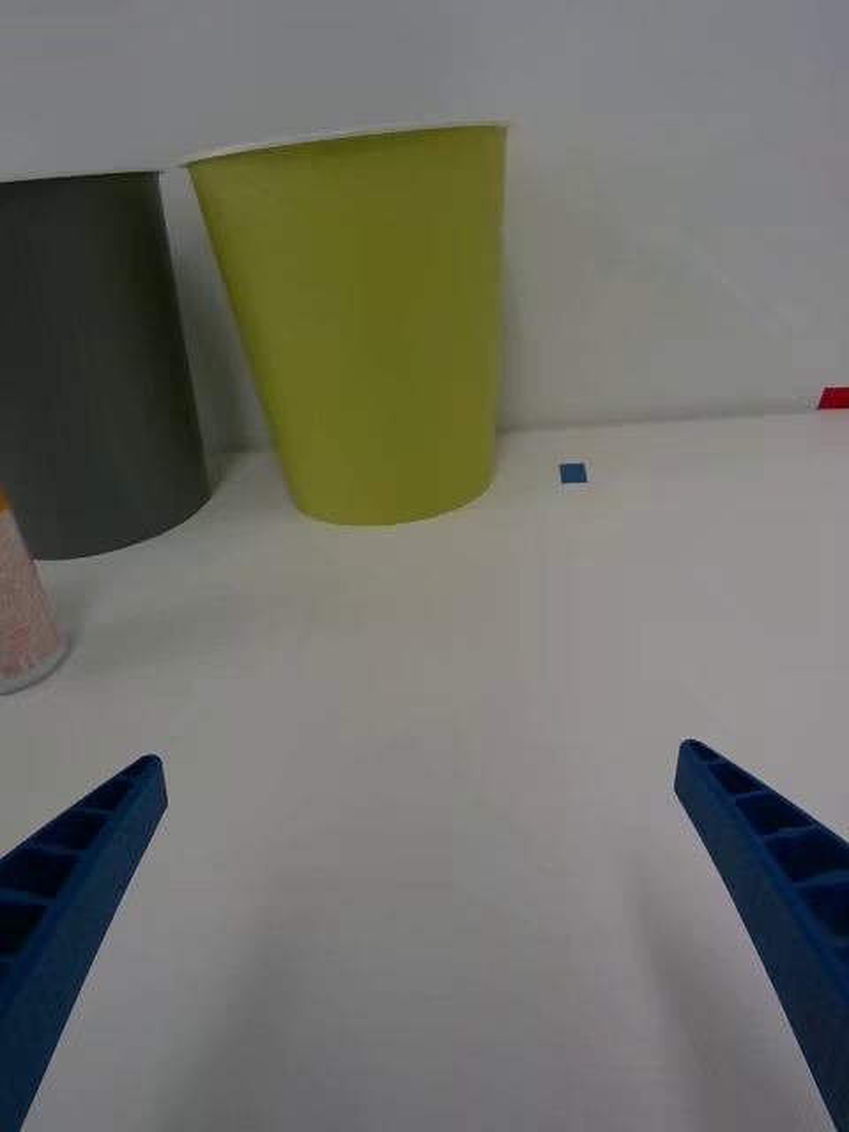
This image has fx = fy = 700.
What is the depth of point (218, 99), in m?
0.49
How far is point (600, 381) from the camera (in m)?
0.60
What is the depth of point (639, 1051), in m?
0.18
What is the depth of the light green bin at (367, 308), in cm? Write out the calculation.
Physical size ≈ 22.6 cm
Edges: (344, 137), (385, 523)
Size in the image = sqrt((385 - 344)^2 + (523 - 137)^2) = 388 px
Depth = focal length * physical size / size in the image = 700 * 22.6 / 388 = 40.8 cm
